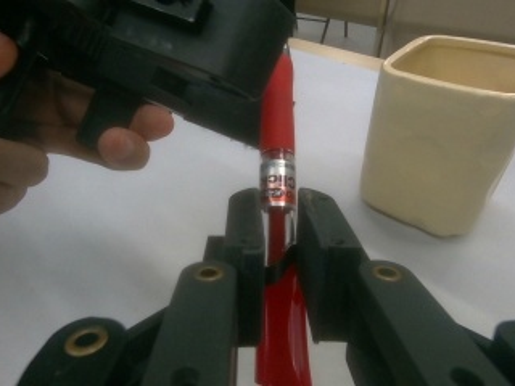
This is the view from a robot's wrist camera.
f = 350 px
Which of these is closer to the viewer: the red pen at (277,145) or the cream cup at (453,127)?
the red pen
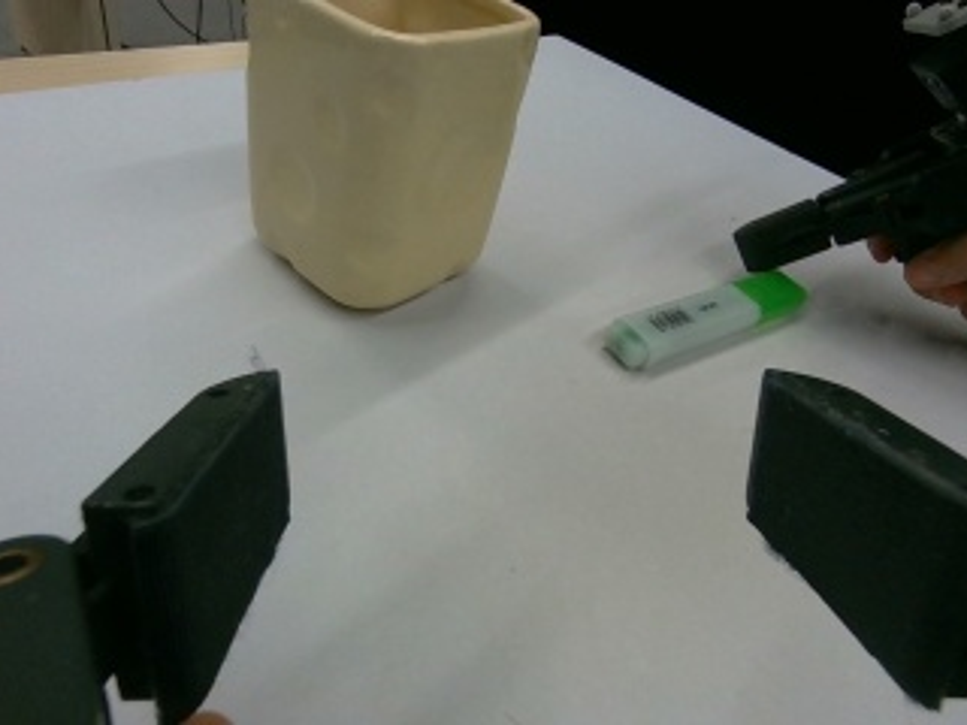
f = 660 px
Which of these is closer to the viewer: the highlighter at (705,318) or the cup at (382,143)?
the cup
